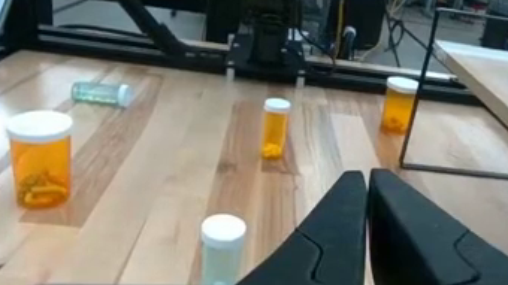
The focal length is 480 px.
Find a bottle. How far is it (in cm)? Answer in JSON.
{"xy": [100, 93], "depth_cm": 57.9}
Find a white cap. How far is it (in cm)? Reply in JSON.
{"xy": [44, 126], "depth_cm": 36.3}
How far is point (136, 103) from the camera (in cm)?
59.3
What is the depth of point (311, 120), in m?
0.633
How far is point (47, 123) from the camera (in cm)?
36.8
